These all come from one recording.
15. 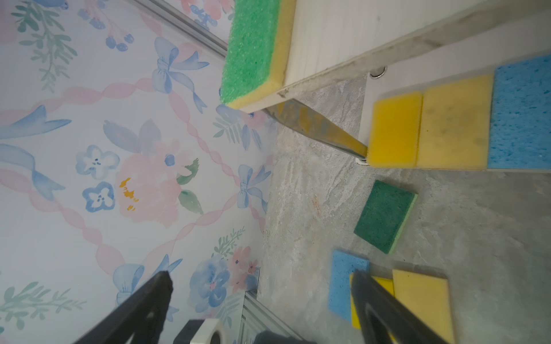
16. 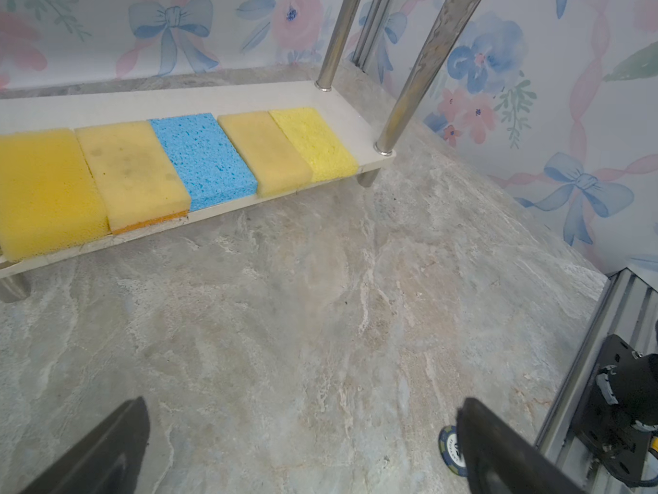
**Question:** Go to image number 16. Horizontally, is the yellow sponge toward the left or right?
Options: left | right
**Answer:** left

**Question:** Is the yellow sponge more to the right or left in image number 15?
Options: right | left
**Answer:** right

